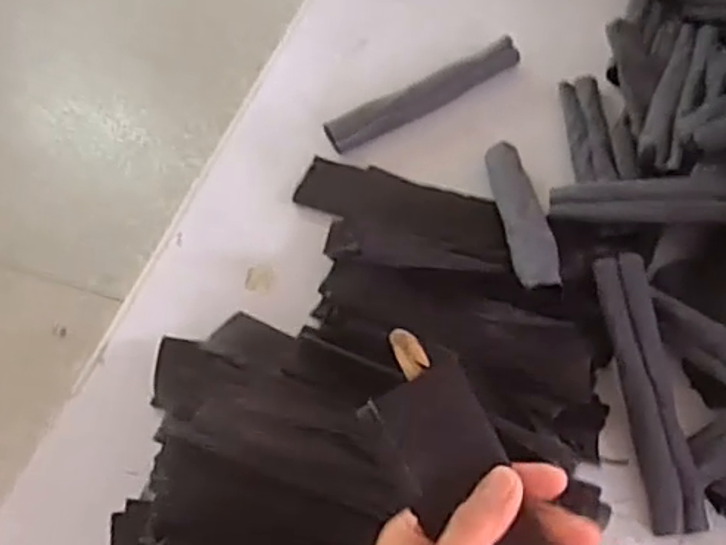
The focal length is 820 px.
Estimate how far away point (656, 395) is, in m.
0.547
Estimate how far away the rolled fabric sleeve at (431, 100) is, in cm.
72.1
